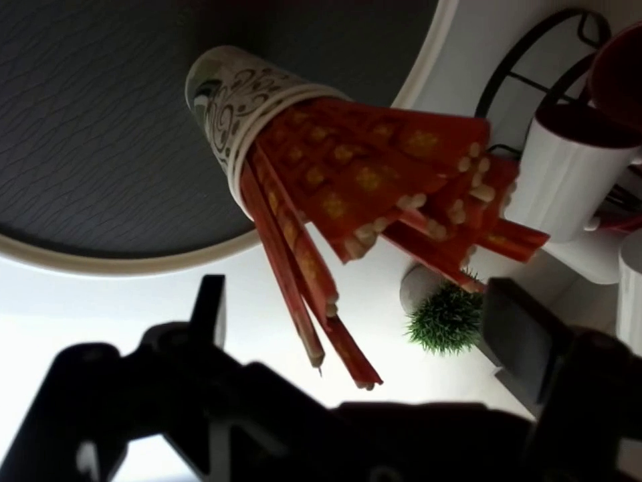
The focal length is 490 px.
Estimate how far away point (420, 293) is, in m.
0.66
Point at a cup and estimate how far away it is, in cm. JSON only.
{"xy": [583, 148], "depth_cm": 40.8}
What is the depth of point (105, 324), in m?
0.48
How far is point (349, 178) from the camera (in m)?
0.18
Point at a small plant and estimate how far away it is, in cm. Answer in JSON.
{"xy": [443, 330], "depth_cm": 64.6}
